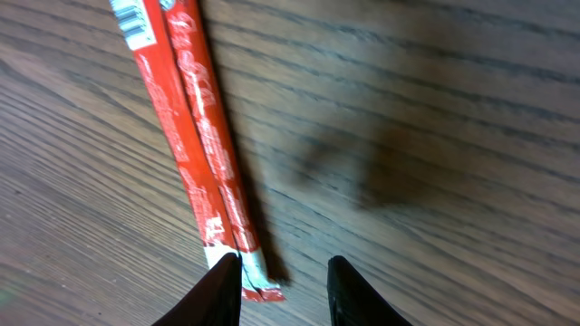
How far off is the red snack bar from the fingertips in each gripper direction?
Left: 1.5 inches; up: 2.4 inches; forward: 1.3 inches
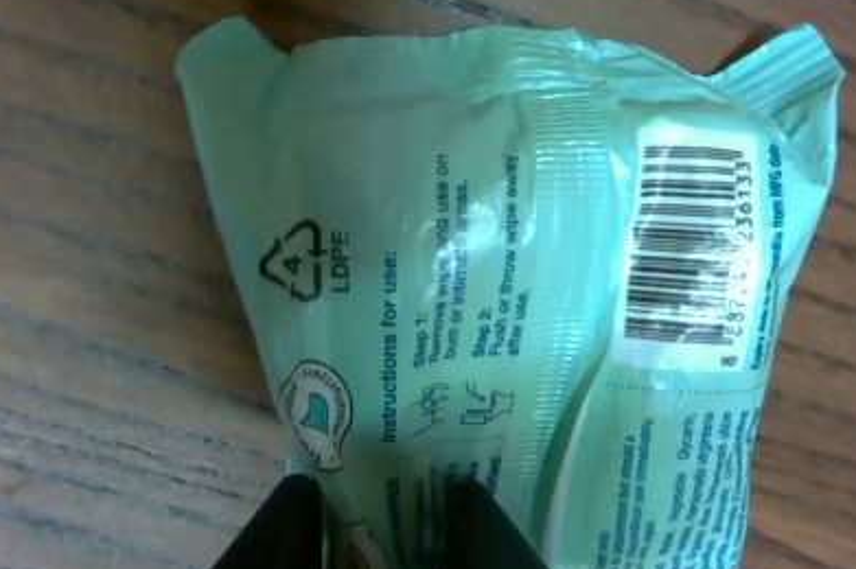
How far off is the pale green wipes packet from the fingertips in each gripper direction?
Right: 0.6 inches; up: 1.7 inches; forward: 0.2 inches
